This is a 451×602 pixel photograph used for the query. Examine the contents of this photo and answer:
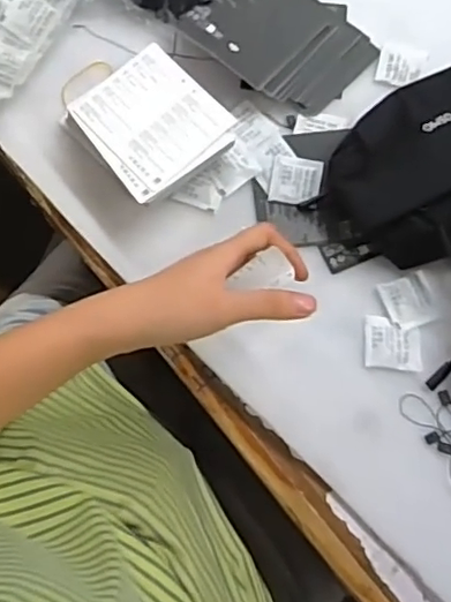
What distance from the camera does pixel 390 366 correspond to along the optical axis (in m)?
0.517

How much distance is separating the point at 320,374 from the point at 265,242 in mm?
132

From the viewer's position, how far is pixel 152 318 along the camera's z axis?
14.71 inches

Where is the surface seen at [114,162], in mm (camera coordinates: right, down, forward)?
(-87, -110, 496)

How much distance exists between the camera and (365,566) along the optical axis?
498 millimetres

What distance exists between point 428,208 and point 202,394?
223 mm

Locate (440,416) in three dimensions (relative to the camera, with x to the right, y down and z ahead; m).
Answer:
(0.156, 0.083, 0.513)

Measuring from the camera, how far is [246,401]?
506 mm

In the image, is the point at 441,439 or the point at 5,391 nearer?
the point at 5,391

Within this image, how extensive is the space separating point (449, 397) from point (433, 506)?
0.258ft

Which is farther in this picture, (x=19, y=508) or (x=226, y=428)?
(x=226, y=428)

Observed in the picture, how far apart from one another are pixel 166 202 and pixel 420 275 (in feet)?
0.696

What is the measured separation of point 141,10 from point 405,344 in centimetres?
36.6

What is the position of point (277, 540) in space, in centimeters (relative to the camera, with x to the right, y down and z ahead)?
(4.1, 19.7, 57.7)

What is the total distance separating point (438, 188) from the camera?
1.644 feet

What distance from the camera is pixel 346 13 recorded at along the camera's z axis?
0.585 m

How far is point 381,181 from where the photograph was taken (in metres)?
0.505

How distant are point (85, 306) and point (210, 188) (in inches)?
7.73

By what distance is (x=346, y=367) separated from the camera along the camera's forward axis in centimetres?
51.5

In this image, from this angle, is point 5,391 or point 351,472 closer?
point 5,391

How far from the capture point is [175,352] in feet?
1.696
